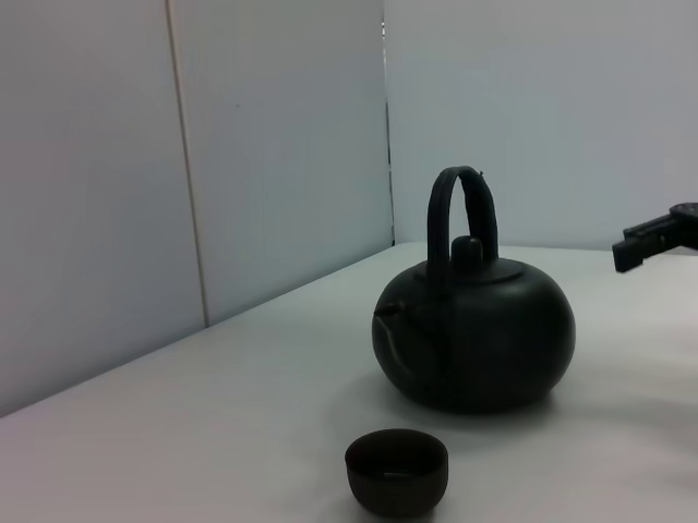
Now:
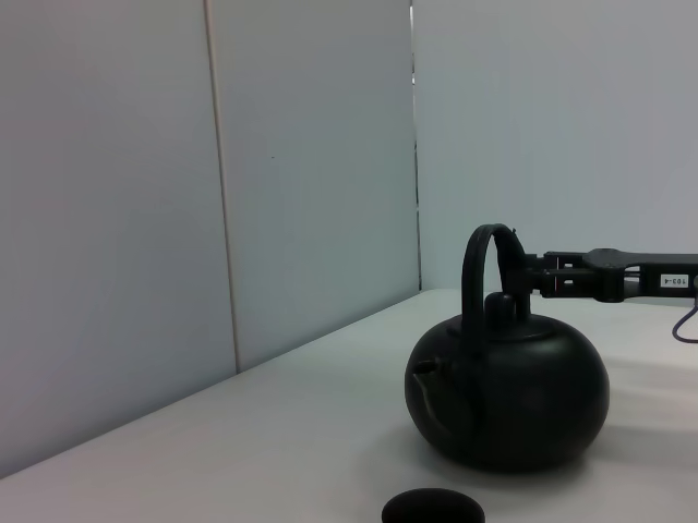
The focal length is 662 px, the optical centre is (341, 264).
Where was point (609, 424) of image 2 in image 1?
[575, 364]
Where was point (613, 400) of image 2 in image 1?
[579, 340]
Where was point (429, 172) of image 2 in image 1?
[399, 123]
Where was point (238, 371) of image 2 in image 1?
[207, 324]
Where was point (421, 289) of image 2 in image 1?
[394, 242]
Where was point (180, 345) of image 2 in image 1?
[145, 300]
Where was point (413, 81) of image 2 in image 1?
[382, 27]
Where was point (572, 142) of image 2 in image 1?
[542, 88]
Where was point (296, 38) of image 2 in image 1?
out of view
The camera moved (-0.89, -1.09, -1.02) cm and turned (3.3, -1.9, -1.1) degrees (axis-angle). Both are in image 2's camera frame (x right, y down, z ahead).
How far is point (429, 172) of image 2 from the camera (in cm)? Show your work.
Match in image 1: (399, 123)
Lens distortion: small
Without the rotation = (399, 123) rotated by (-3.3, 1.9, 1.1) degrees = (423, 163)
Disparity in y = 163 - 172 = -9 px, too small to triangulate
Depth: about 94.9 cm
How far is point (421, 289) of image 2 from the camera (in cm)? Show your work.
Match in image 1: (394, 242)
Lens distortion: small
Without the rotation = (394, 242) rotated by (-3.3, 1.9, 1.1) degrees = (416, 281)
Disparity in y = 281 - 289 = -8 px, too small to triangulate
Depth: about 99.4 cm
